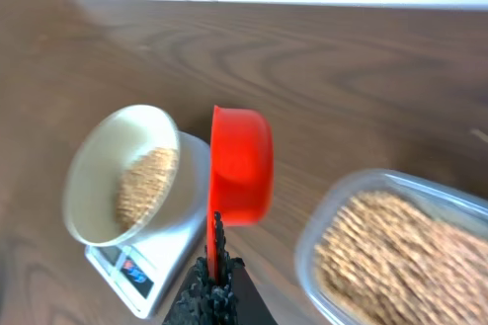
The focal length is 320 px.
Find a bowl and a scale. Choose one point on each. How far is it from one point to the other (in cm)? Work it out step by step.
Bowl: at (136, 129), depth ≈ 41.0 cm
Scale: at (138, 265), depth ≈ 39.7 cm
Difference across the image ≈ 17.0 cm
Depth difference = 41.0 − 39.7 = 1.3 cm
Total distance = √(difference across the image² + depth difference²) = √(17.0² + 1.3²) = 17.0 cm
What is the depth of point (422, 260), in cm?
22.9
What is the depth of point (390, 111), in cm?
32.4
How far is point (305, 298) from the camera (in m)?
0.301
